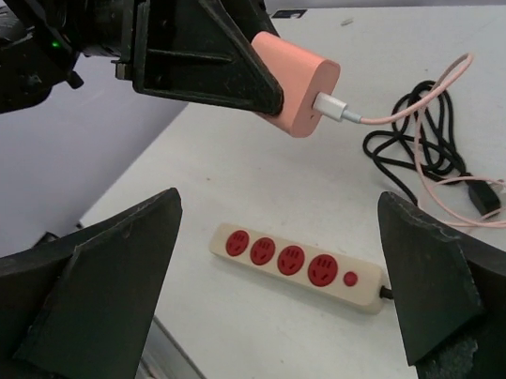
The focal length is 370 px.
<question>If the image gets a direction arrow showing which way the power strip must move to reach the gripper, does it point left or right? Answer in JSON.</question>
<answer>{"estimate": "left"}</answer>
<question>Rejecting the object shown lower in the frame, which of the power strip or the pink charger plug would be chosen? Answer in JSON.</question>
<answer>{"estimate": "the pink charger plug"}</answer>
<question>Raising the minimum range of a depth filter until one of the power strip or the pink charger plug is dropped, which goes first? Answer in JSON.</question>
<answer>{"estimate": "the pink charger plug"}</answer>
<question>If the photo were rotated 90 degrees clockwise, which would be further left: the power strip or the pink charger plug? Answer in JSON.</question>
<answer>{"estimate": "the power strip"}</answer>
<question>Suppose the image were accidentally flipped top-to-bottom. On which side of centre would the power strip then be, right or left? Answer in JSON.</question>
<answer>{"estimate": "right"}</answer>
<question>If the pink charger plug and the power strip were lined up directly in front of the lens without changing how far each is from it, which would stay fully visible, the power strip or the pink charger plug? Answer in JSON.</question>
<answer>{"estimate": "the pink charger plug"}</answer>
